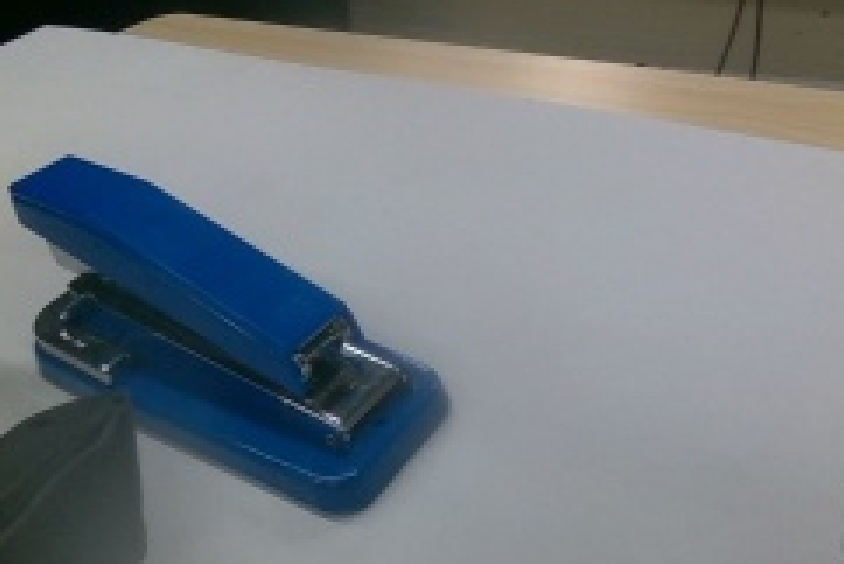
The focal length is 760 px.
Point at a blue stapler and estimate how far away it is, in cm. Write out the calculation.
Position in the image: (190, 327)
Endpoints: (158, 435), (254, 248)
Apparent span = sqrt((254 - 158)^2 + (435 - 248)^2) = 210 px
Actual span ≈ 5.9 cm
Distance from the camera = focal length * actual span / apparent span = 760 * 5.9 / 210 = 21.4 cm
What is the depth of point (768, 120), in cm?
35.3
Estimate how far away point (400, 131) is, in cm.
34.2
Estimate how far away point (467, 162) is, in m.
0.31
